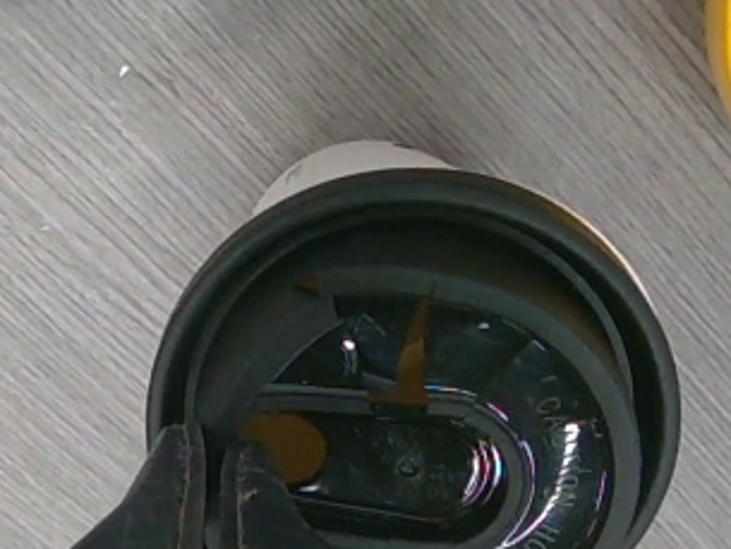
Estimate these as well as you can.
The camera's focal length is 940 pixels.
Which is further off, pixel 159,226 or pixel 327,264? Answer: Pixel 159,226
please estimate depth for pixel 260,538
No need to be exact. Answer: About 4 in
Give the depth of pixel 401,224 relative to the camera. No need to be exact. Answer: About 6 in
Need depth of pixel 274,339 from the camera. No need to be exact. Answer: About 5 in
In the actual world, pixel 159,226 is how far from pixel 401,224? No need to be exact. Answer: About 5 in
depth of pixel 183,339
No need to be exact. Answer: About 6 in
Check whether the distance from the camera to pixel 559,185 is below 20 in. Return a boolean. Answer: True
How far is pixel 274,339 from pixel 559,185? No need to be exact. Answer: About 6 in
